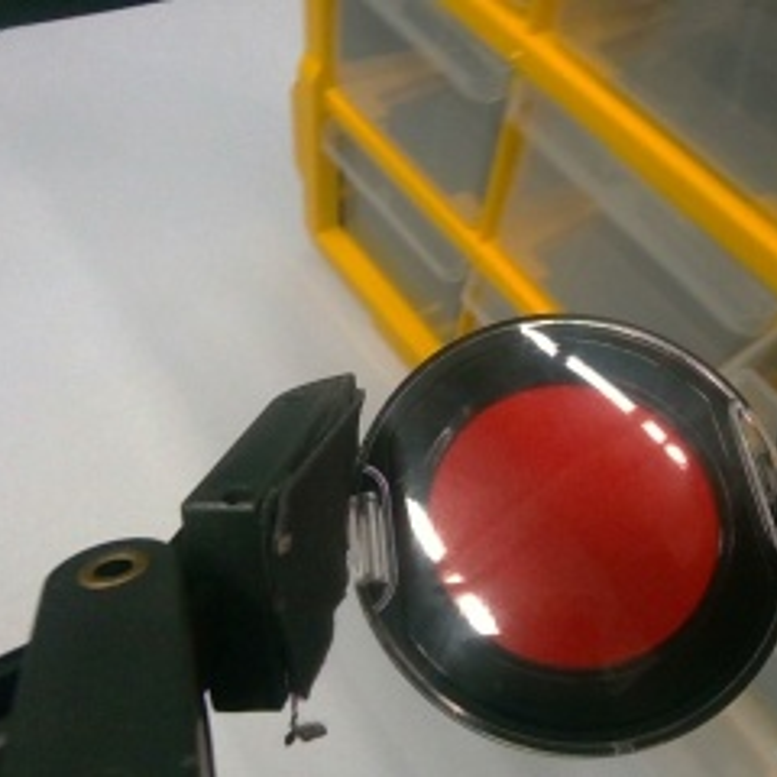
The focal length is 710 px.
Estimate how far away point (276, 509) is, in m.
0.068
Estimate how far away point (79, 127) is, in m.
0.464
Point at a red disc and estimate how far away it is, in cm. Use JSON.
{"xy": [568, 532], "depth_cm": 7.8}
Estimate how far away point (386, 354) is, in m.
0.408
